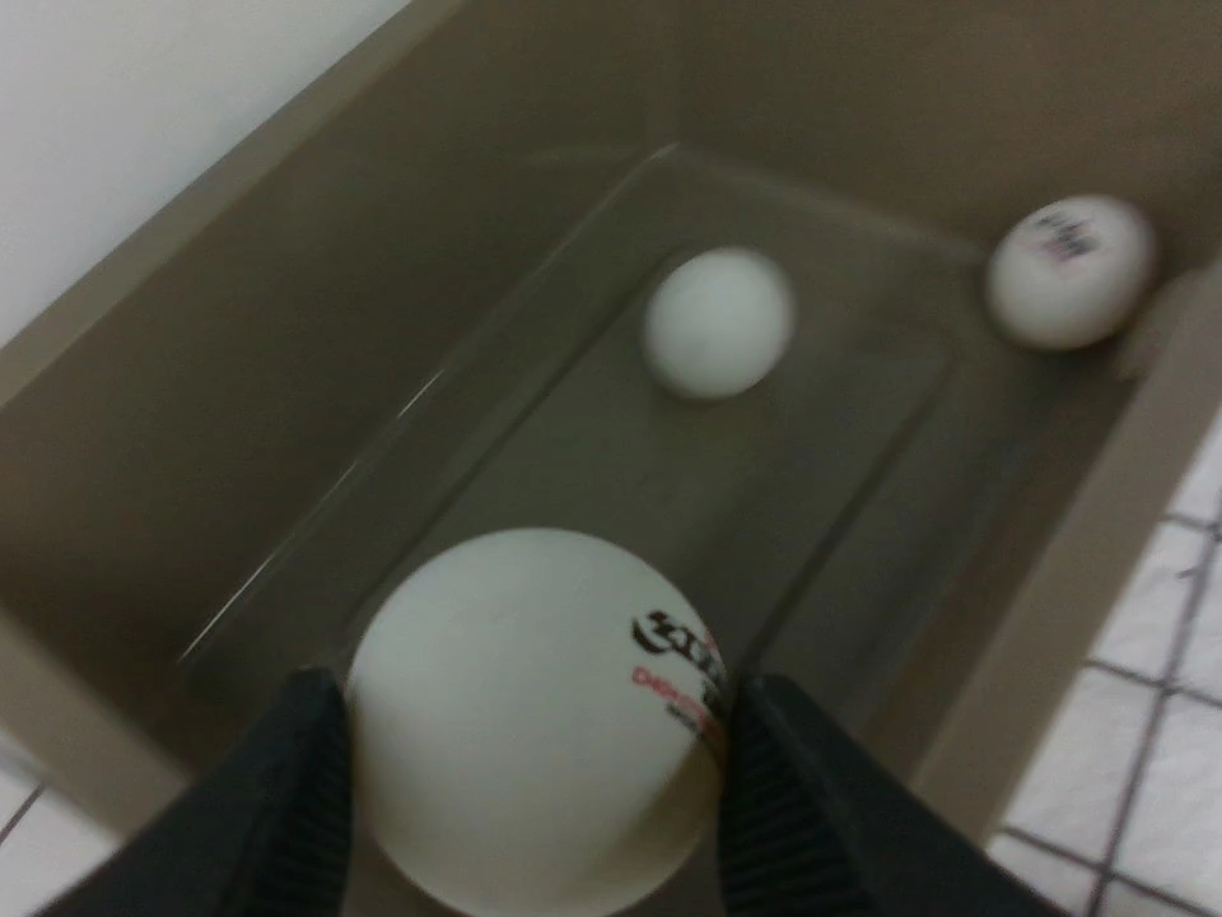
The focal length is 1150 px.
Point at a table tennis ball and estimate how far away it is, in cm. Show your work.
Pixel: (535, 692)
Edge pixels: (351, 722), (721, 722)
Span in the image = 721 - 351 = 370 px
Real span ≈ 3.6 cm
Depth = focal length · real span / span in the image = 1150 · 3.6 / 370 = 11.2 cm
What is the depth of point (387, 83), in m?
0.291
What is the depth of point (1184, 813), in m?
0.257
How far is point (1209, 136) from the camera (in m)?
0.318
